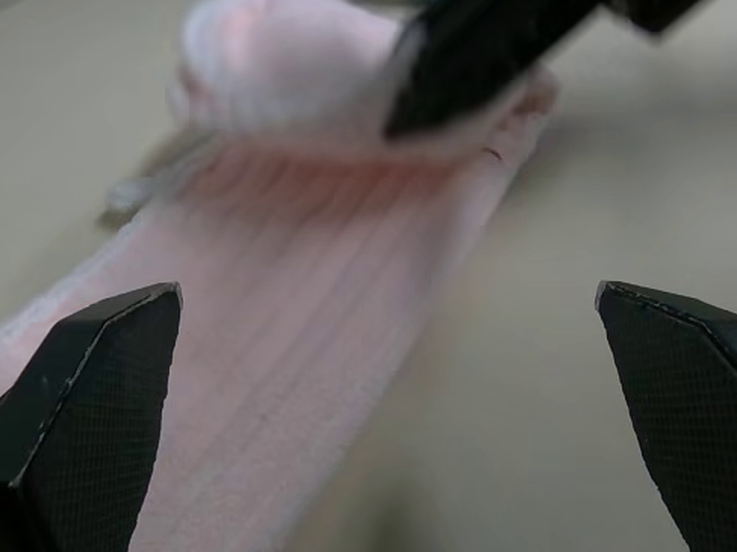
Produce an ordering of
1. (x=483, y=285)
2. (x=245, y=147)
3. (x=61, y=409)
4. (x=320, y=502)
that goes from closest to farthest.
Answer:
(x=61, y=409), (x=320, y=502), (x=483, y=285), (x=245, y=147)

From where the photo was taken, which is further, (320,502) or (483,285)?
(483,285)

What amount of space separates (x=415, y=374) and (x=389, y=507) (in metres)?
0.036

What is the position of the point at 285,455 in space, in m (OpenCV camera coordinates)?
(-0.021, 0.044, 0.148)

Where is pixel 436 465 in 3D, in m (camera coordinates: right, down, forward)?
(0.016, 0.045, 0.144)

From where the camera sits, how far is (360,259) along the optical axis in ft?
0.631

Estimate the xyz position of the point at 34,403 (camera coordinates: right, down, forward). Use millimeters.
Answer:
(-35, 13, 61)

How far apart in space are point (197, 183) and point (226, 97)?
0.118ft

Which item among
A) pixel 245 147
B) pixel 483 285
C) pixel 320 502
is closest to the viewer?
pixel 320 502

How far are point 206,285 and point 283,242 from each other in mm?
30

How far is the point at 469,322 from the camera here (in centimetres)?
17.2

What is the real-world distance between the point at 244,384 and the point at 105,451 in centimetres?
9.4

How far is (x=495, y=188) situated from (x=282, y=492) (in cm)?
12.4

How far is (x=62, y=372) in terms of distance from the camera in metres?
0.065

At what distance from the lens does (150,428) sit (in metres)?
0.085

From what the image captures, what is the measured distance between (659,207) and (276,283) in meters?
0.126

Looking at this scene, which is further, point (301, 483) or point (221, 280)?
point (221, 280)

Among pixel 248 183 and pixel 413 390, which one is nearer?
pixel 413 390

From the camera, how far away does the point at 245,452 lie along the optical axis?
5.87 inches

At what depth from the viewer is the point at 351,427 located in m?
0.152

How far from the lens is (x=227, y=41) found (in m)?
0.218

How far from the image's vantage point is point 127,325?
78 millimetres

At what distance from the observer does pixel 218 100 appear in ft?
0.697
